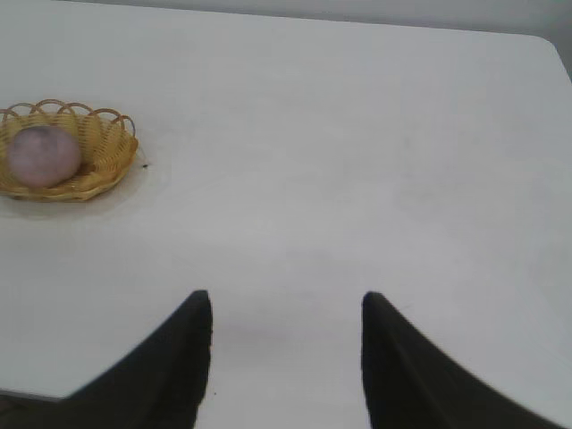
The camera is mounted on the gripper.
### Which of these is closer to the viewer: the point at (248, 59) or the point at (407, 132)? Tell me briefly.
The point at (407, 132) is nearer.

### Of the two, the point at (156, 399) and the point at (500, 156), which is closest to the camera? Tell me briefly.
The point at (156, 399) is the nearer one.

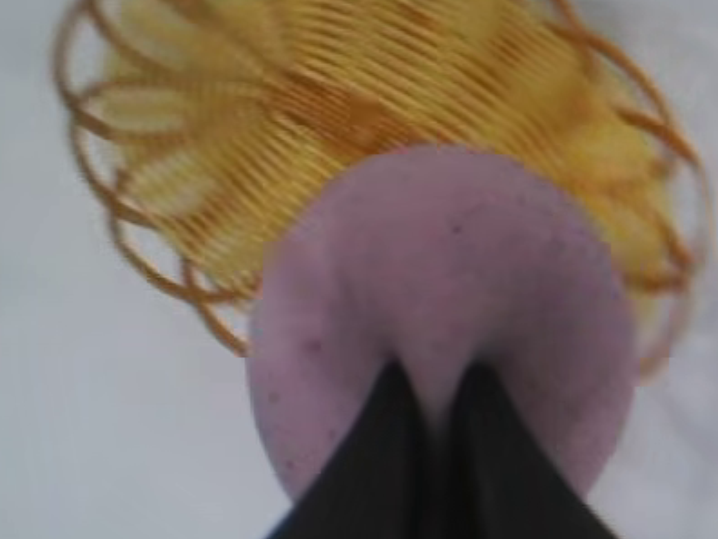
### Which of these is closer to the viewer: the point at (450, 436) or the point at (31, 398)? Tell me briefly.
The point at (450, 436) is nearer.

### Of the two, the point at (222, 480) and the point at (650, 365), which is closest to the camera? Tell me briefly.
The point at (650, 365) is the nearer one.

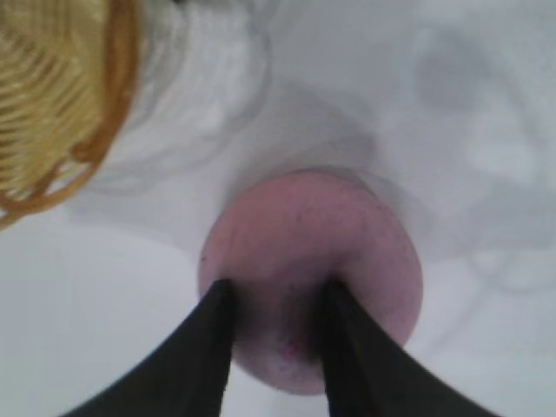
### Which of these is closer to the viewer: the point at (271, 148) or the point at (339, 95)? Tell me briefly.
The point at (339, 95) is nearer.

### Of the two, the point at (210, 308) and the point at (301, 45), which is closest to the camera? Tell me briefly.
The point at (210, 308) is the nearer one.

